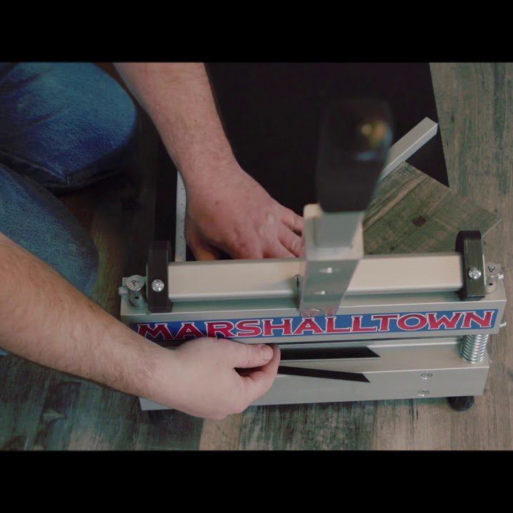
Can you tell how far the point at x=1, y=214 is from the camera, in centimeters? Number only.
105.2
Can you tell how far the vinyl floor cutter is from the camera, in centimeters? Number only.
87.9
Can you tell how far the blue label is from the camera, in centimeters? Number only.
97.9
